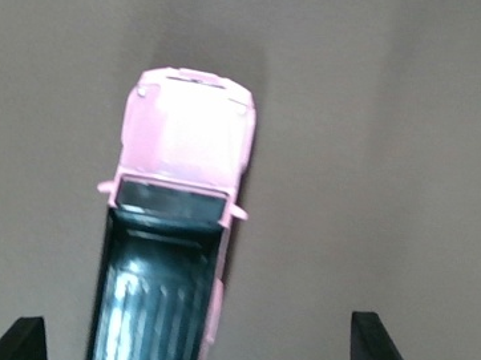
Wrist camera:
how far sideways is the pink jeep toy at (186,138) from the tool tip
0.8 centimeters to the left
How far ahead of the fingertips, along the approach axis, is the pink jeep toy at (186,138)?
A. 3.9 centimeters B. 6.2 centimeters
A
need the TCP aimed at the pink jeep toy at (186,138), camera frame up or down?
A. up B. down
A
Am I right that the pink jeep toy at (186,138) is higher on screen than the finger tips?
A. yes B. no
A
